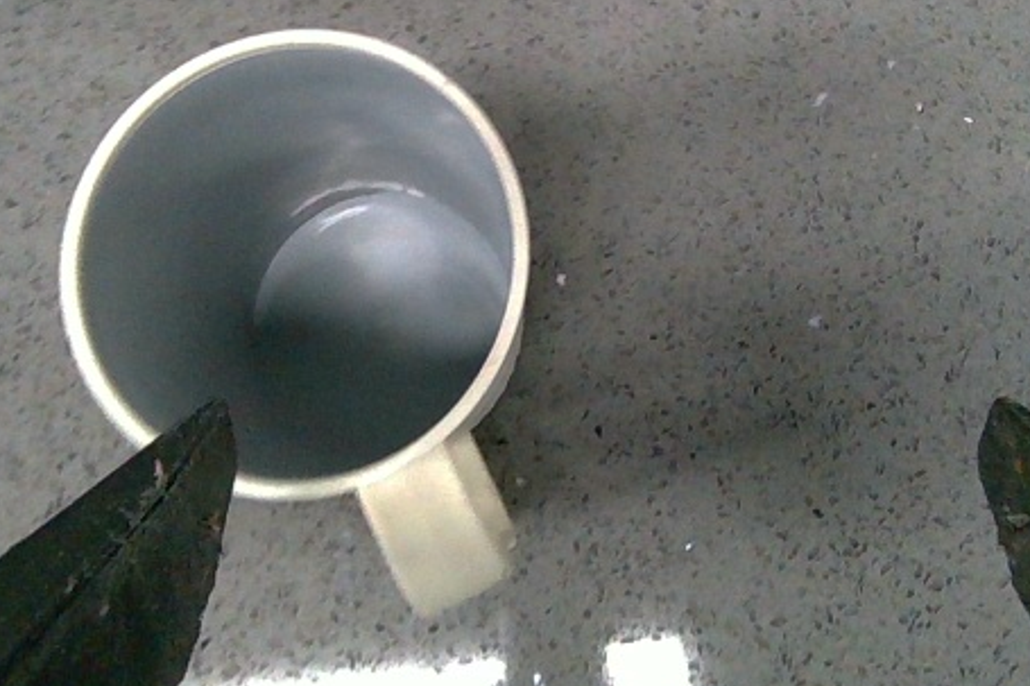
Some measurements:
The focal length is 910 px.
Determine whether the cup @ column 297, row 243 is wider than 0.048 m. Return a boolean.
=> true
Give the depth of the cup @ column 297, row 243 relative to the camera.
=> roughly 0.254 m
